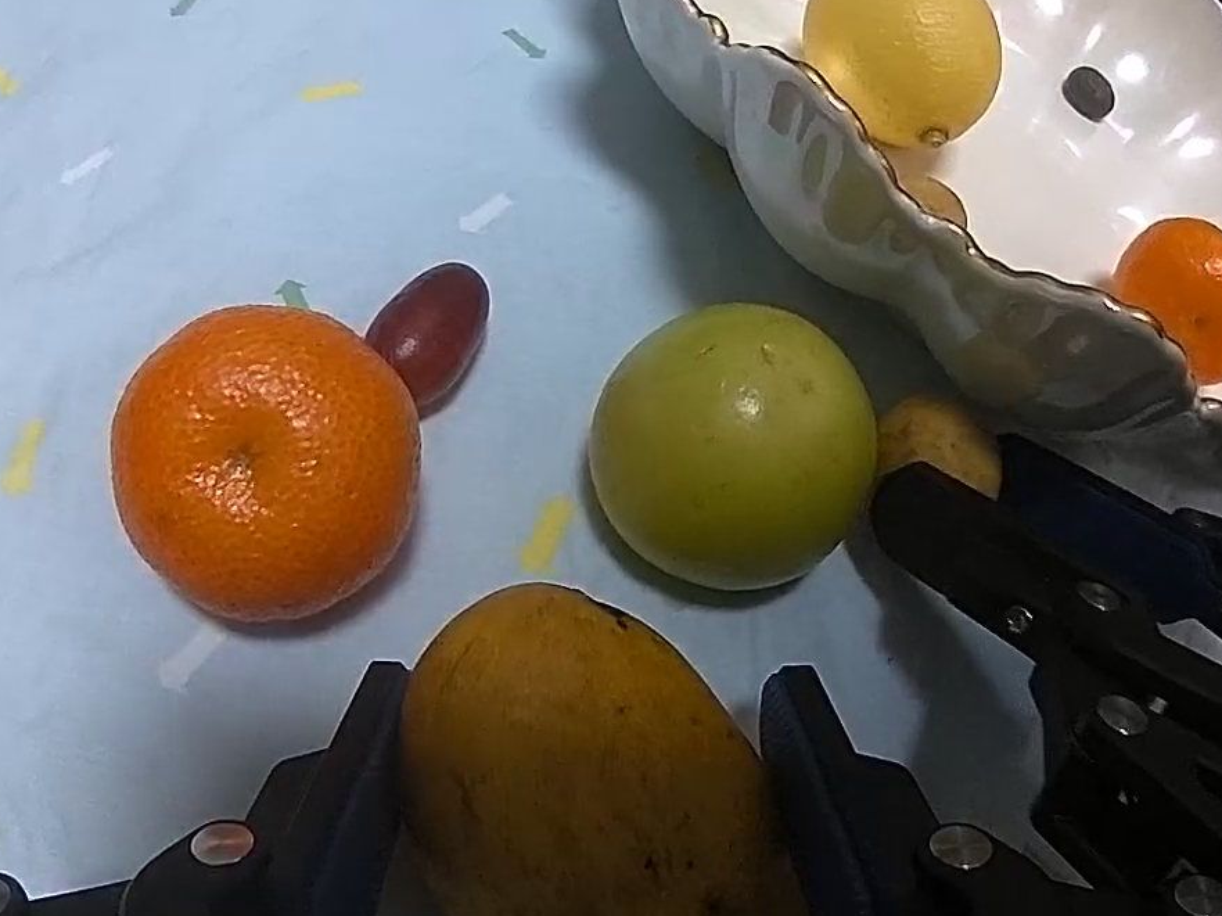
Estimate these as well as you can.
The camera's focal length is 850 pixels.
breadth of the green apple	5 centimeters.
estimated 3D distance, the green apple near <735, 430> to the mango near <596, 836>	6 centimeters.
